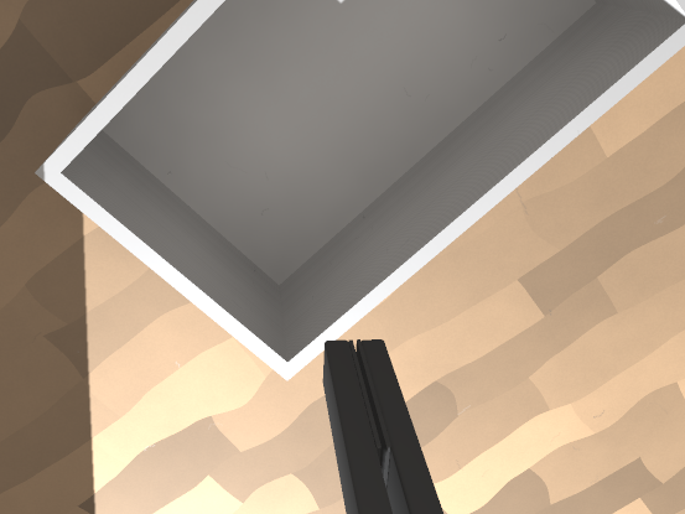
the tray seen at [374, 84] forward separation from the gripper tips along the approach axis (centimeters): 10.3
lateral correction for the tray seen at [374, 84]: right
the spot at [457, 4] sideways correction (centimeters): 4.7 to the right
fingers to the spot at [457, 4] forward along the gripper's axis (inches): 4.1
